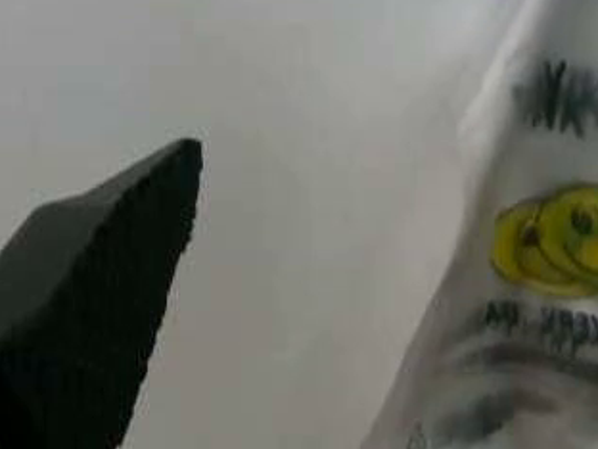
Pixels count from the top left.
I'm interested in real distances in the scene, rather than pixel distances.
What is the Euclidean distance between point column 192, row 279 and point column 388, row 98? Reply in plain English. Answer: 17.5 cm
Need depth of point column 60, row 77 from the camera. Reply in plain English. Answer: The camera is 44.5 cm from point column 60, row 77.
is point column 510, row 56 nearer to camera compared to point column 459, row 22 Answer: yep
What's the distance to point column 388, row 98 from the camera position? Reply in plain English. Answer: That's 44.9 cm.
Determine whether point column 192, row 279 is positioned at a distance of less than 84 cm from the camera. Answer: yep
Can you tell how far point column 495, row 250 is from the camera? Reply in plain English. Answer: Looks like 46.5 cm.
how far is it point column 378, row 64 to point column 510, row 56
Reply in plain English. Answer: I get 10.3 cm.
